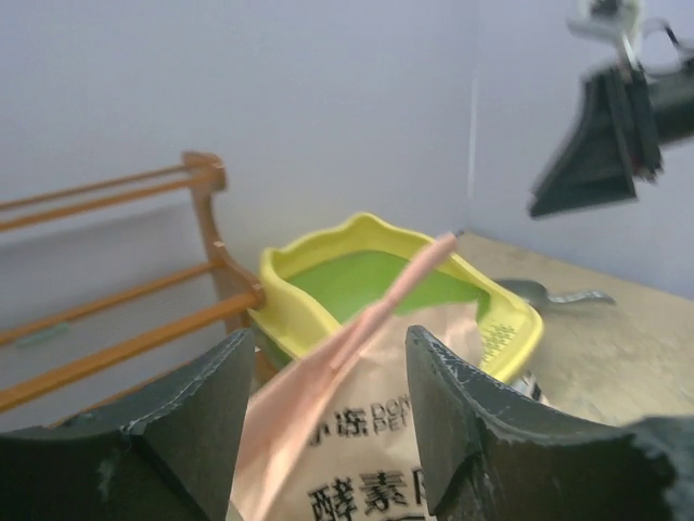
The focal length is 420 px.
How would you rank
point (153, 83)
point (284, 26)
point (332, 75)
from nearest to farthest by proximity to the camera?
point (153, 83) → point (284, 26) → point (332, 75)

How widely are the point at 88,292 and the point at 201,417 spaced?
52.7 cm

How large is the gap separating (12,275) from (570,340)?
72.5 centimetres

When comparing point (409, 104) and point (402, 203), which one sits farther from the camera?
point (402, 203)

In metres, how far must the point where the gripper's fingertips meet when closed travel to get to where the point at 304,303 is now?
0.345

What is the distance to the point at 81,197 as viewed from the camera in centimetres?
44.6

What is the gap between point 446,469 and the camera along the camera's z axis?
0.091 m

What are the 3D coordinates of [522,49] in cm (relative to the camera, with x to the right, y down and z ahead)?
(32.3, -40.8, 79.5)

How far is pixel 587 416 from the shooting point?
1.614ft

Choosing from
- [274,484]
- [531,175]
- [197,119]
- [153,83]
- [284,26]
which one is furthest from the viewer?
[531,175]

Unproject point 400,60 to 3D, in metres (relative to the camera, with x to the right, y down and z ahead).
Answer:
(0.086, -0.362, 0.746)

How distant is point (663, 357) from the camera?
1.866 ft

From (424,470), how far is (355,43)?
2.275 feet

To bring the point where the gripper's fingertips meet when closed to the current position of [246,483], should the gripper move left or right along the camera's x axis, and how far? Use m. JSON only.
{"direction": "left", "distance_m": 0.040}

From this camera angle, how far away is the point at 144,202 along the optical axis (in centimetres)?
54.5

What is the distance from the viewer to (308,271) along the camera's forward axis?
27.31 inches

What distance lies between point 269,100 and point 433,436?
0.595m

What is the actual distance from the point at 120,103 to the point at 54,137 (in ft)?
0.263

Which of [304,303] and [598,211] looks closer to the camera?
[304,303]

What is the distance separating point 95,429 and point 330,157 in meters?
0.678

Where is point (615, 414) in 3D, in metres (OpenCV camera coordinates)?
(0.309, 0.176, 0.491)

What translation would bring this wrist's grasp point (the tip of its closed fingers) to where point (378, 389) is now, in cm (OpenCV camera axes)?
(2.1, 3.7, 6.1)

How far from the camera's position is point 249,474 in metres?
0.191

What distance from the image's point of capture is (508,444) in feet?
0.189

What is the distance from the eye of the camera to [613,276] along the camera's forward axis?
770mm

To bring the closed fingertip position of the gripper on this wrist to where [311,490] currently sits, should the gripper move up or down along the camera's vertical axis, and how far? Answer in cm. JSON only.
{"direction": "down", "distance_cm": 8.2}

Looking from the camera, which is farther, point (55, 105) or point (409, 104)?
point (409, 104)
